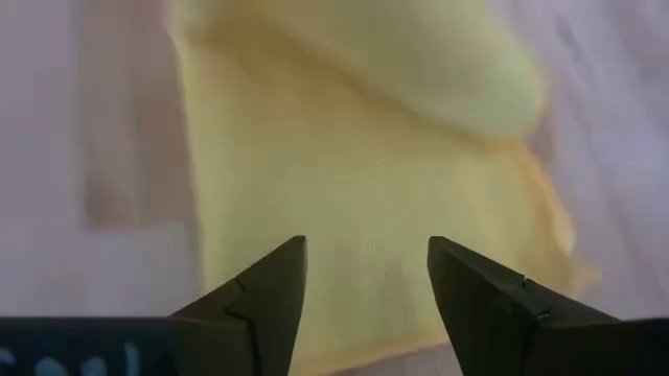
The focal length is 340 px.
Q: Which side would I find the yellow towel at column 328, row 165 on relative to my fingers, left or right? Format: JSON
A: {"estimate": "left"}
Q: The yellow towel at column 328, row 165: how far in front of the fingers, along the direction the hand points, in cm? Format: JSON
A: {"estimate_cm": 3.7}
